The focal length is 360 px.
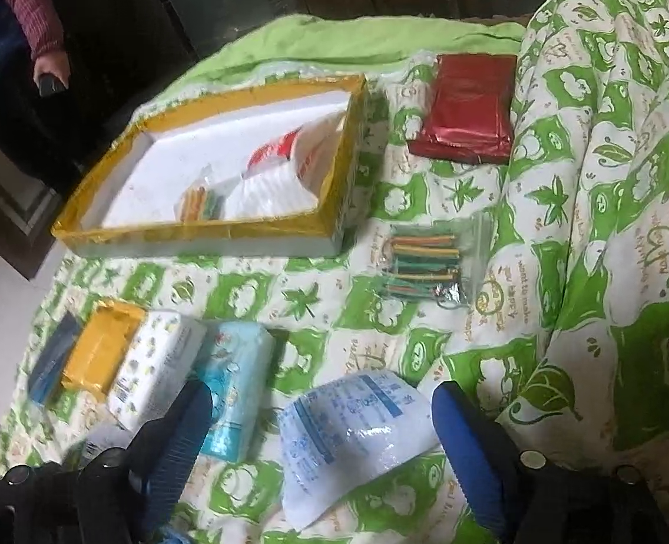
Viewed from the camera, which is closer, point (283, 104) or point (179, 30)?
point (283, 104)

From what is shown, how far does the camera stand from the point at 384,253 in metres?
0.222

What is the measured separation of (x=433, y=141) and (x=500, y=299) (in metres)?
0.154

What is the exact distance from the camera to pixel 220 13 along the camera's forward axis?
3.016ft

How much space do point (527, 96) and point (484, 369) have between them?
18.1 cm

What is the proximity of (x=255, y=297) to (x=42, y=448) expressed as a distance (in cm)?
22.1

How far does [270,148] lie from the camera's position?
0.789 ft

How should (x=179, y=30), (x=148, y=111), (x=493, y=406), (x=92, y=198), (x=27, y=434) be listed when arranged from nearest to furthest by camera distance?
(x=493, y=406)
(x=27, y=434)
(x=92, y=198)
(x=148, y=111)
(x=179, y=30)

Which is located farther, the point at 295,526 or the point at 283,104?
the point at 283,104

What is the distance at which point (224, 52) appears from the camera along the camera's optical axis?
0.428 metres

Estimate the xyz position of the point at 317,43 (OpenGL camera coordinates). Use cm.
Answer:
(-1.9, 28.4, -38.6)

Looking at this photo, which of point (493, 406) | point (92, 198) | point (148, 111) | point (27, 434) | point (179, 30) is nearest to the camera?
point (493, 406)

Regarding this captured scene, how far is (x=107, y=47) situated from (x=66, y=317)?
4.797ft

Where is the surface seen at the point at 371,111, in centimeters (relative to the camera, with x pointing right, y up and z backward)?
(3.6, 15.0, -31.5)

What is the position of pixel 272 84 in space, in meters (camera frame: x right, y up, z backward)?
(-0.061, 0.189, -0.326)

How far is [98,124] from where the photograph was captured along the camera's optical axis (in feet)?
3.284

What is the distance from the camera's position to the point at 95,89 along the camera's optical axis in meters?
1.261

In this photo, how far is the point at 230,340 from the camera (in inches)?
7.65

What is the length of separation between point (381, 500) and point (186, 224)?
7.63 inches

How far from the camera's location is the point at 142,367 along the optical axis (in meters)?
0.177

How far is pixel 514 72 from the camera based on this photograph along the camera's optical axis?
0.862 ft

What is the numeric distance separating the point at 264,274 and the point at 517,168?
0.169 m
